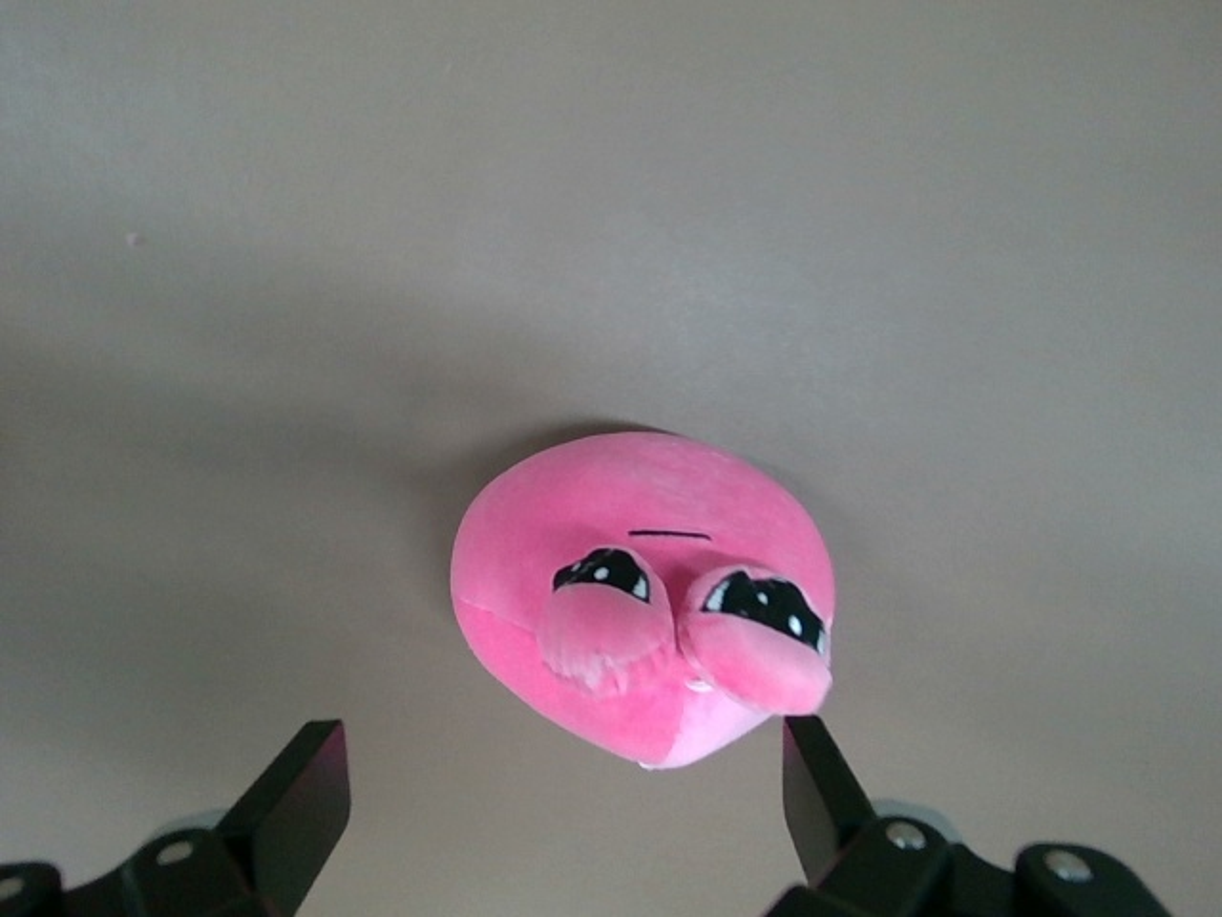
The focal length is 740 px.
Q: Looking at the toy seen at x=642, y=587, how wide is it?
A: Maybe 169 mm.
